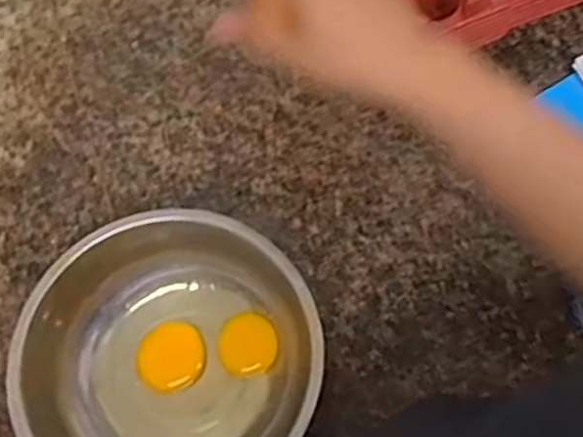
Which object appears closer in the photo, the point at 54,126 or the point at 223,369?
the point at 223,369

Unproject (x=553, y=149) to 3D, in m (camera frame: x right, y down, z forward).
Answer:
(0.138, -0.037, 0.387)

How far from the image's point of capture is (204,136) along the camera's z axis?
62.6 cm

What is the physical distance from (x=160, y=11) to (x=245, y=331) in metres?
0.291

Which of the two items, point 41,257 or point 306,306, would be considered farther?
point 41,257

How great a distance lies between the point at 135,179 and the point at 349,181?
172 millimetres

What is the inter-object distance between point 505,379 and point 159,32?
403 millimetres

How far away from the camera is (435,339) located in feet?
1.825

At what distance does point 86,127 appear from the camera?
640mm

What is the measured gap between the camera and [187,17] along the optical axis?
661mm

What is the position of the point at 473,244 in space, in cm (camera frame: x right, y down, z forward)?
(14.1, 2.0, 57.4)

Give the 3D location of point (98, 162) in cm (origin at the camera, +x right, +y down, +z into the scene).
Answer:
(-15.5, -4.5, 62.9)

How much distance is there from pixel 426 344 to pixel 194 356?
0.173 meters

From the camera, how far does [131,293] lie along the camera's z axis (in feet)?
1.895

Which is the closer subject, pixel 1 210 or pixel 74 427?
pixel 74 427

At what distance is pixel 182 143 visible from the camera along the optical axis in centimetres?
62.6

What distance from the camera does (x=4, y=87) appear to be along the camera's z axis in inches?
25.90

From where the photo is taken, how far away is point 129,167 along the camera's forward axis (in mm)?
625

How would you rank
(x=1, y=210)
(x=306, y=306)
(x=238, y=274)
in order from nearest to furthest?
(x=306, y=306) → (x=238, y=274) → (x=1, y=210)

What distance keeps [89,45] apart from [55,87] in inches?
1.83

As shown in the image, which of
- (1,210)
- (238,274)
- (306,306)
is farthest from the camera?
(1,210)

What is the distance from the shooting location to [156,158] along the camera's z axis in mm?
625

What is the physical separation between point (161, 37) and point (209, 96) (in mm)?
72
